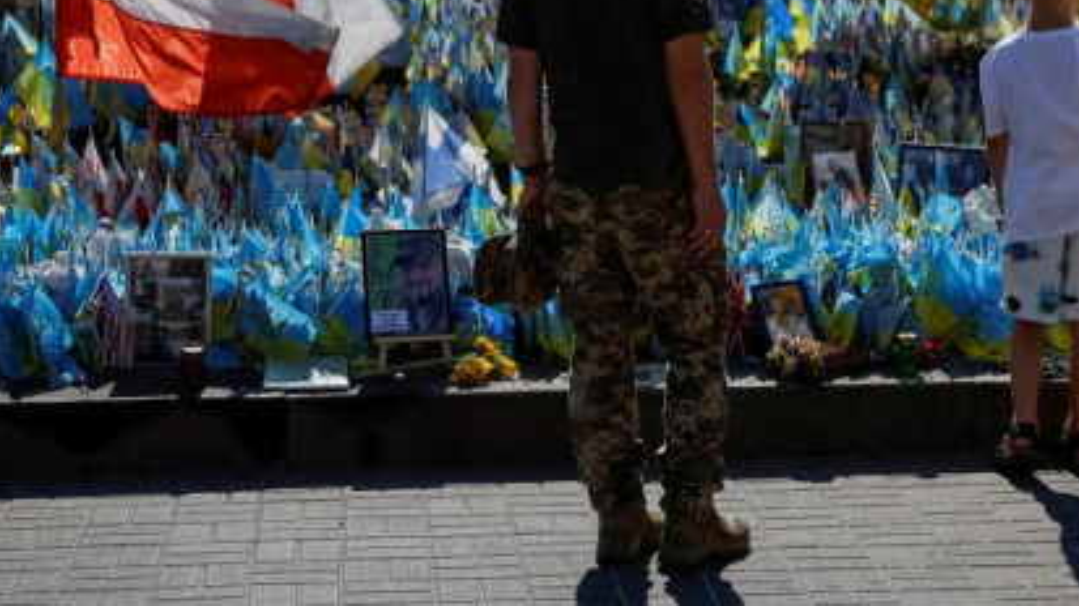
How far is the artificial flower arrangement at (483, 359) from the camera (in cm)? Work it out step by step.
Edge pixels: (449, 370), (518, 370)
Real size ≈ 19.6 cm
Size in the image = 518 − 449 = 69 px
Focal length ≈ 2170 px
Depth = focal length × real size ÷ size in the image = 2170 × 19.6 ÷ 69 = 616.4 cm
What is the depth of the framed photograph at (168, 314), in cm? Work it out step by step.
Edge pixels: (168, 252), (168, 361)
Real size ≈ 31.3 cm
Size in the image = 361 − 252 = 109 px
Depth = focal length × real size ÷ size in the image = 2170 × 31.3 ÷ 109 = 623.1 cm
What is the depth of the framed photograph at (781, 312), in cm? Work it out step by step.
Edge pixels: (752, 313), (814, 313)
Real size ≈ 18.3 cm
Size in the image = 814 − 752 = 62 px
Depth = focal length × real size ÷ size in the image = 2170 × 18.3 ÷ 62 = 640.5 cm
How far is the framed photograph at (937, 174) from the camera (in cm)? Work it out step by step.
Edge pixels: (897, 171), (989, 171)
Real size ≈ 35.1 cm
Size in the image = 989 − 897 = 92 px
Depth = focal length × real size ÷ size in the image = 2170 × 35.1 ÷ 92 = 827.9 cm
